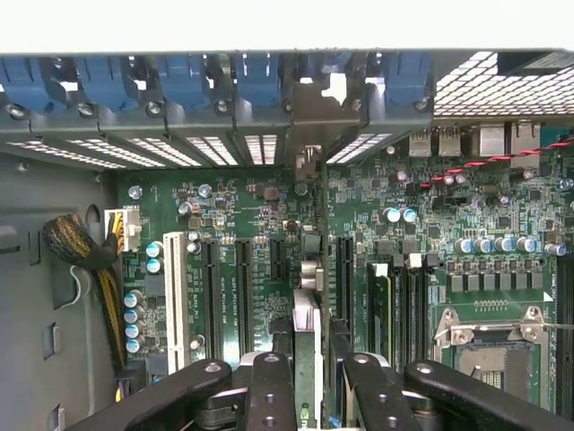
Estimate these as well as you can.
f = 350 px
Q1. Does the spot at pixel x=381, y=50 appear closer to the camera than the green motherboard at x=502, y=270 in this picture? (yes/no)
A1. Yes.

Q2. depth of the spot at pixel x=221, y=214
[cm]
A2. About 21.5 cm.

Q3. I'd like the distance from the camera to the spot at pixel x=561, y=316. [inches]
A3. About 8.9 in.

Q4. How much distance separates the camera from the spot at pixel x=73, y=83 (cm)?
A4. About 10.1 cm.

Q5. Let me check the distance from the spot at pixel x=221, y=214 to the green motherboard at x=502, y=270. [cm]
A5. About 18.1 cm.

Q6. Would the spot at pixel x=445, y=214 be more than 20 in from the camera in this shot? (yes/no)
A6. No.

